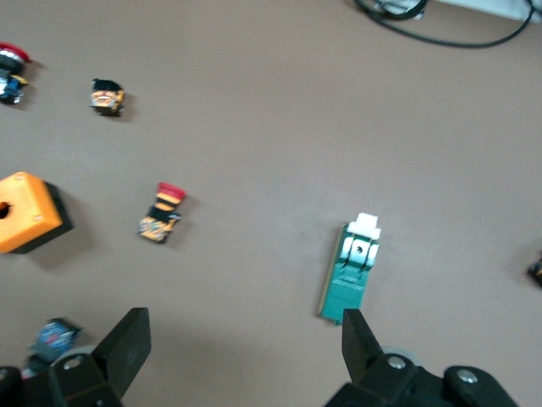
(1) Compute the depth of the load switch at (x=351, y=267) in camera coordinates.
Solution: 0.405 m
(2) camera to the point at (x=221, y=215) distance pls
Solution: 0.450 m
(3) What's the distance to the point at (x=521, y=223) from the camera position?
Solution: 0.445 m
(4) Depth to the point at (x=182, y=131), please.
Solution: 0.473 m
